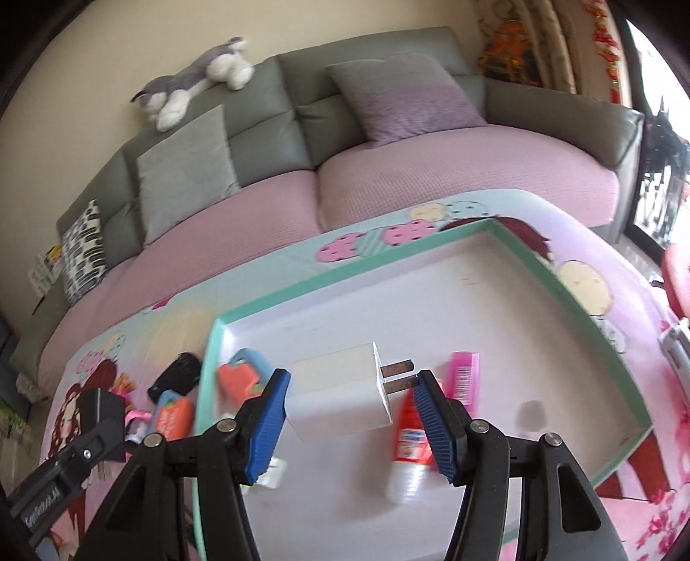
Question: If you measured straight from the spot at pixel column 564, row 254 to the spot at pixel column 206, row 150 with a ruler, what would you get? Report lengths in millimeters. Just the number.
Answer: 933

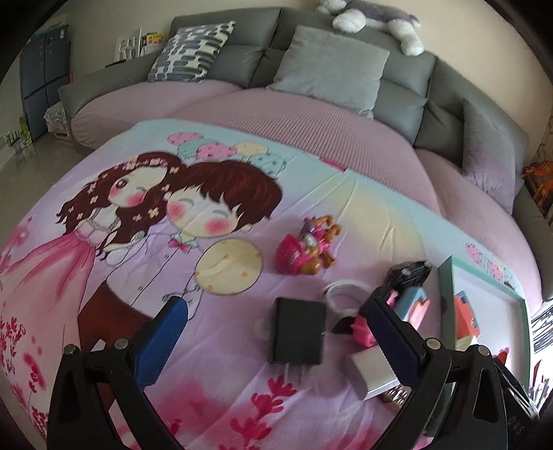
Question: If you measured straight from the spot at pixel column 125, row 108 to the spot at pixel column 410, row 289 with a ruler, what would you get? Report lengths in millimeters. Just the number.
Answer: 912

